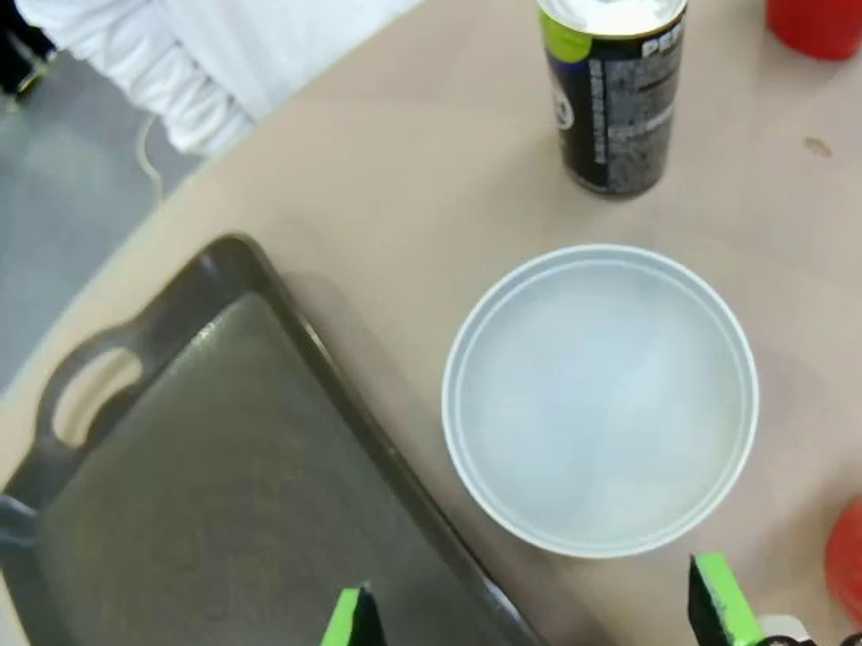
Where should a robot be, right or left of the red cup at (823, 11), to pull it away from the side edge of the picture it's nearest?
1: right
2: left
Answer:
2: left
Stitching this image onto the left end of a panorama, would the red cup sit nearer the stitch line than the far edge?
1: yes
2: no
Answer:
1: yes
